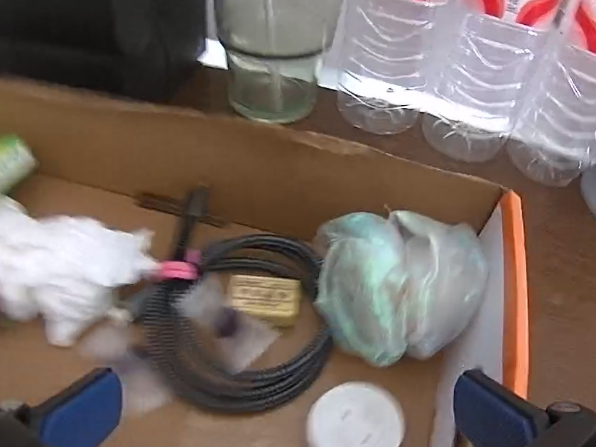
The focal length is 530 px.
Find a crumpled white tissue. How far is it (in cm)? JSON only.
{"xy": [54, 264], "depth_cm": 23.2}
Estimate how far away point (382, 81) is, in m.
0.32
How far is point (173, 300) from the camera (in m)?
0.24
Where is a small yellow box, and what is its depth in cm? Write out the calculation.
Position in the image: (265, 299)
Endpoints: (226, 296), (300, 306)
Size in pixels = √((300 - 226)² + (306 - 296)²) = 75 px
Actual size ≈ 3.5 cm
Depth = focal length · actual size / size in pixels = 530 · 3.5 / 75 = 24.7 cm
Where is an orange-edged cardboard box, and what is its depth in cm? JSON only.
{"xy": [288, 178], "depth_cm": 25.3}
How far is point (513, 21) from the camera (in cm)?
25.4
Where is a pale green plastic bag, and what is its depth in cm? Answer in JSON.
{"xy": [395, 292], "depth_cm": 20.9}
